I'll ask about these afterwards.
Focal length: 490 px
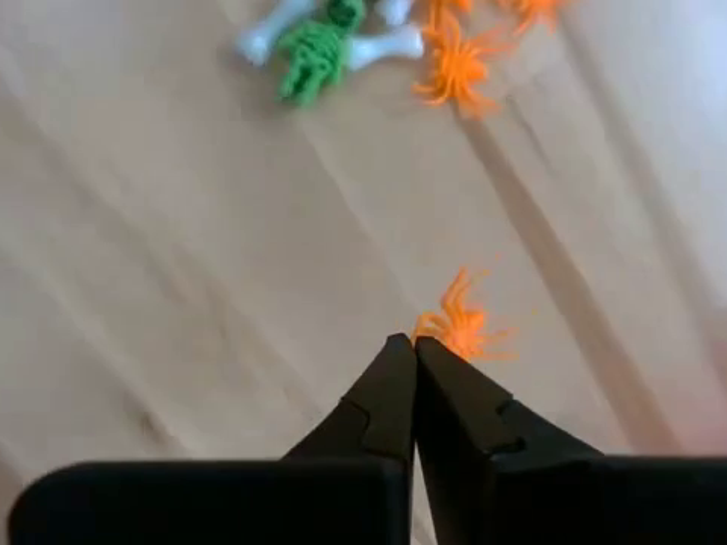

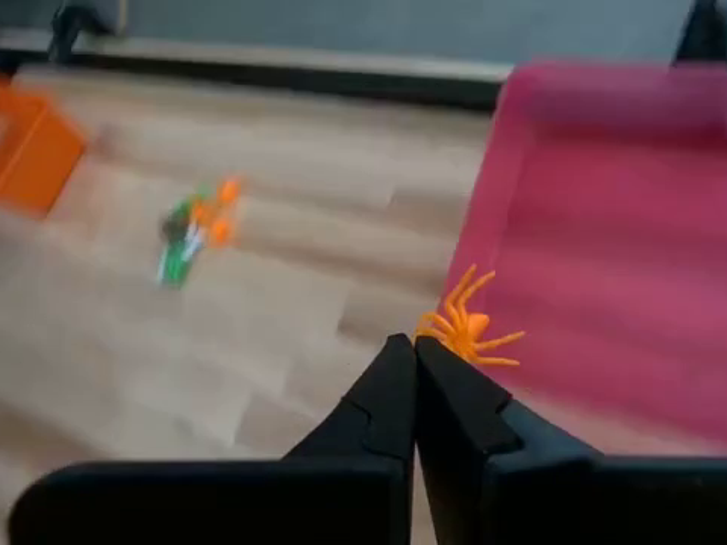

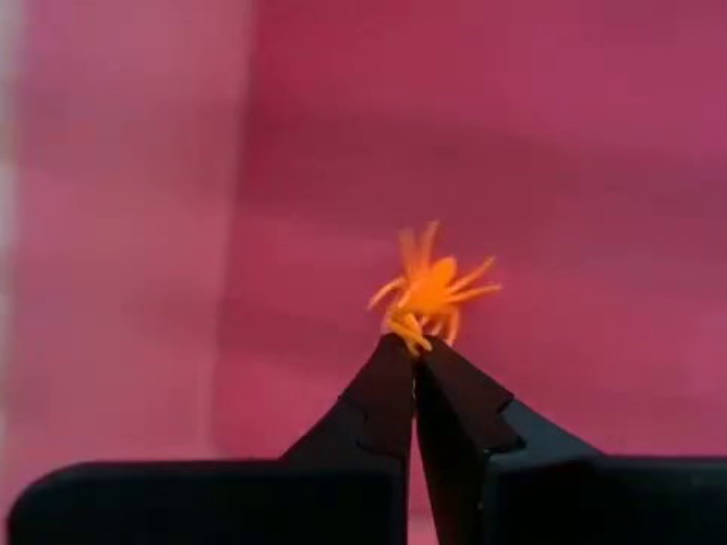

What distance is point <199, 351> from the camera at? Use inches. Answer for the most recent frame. Point <199, 351> sits about 5.9 inches away.
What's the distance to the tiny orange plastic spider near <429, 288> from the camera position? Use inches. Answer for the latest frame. It's 5.2 inches away.
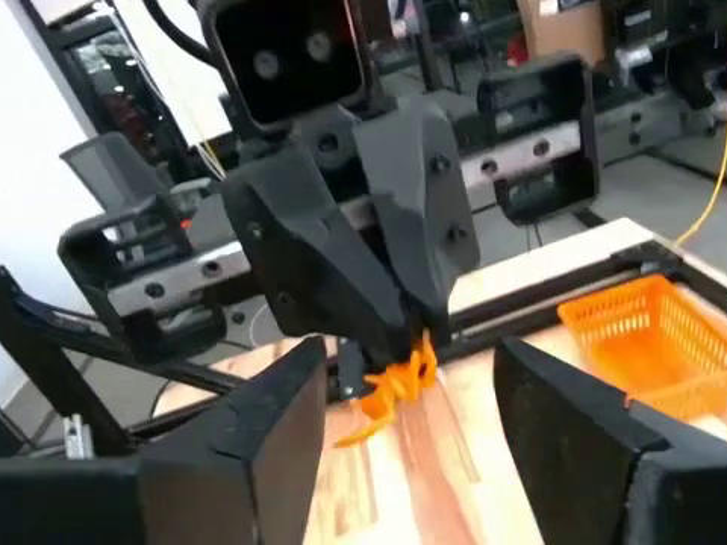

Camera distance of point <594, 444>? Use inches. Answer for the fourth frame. Depth: 2.6 inches.
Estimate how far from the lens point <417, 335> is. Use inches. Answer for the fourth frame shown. It's roughly 4.3 inches from the lens.
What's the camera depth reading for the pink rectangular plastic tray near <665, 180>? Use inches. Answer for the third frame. It's roughly 4.7 inches from the lens.
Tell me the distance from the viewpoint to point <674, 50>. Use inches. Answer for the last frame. Looks like 80.0 inches.
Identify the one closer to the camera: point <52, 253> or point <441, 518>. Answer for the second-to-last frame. Point <441, 518> sits closer.
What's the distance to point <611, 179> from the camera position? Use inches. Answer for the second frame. It's 12.1 inches away.
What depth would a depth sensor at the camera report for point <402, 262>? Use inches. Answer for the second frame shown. It's 13.3 inches away.
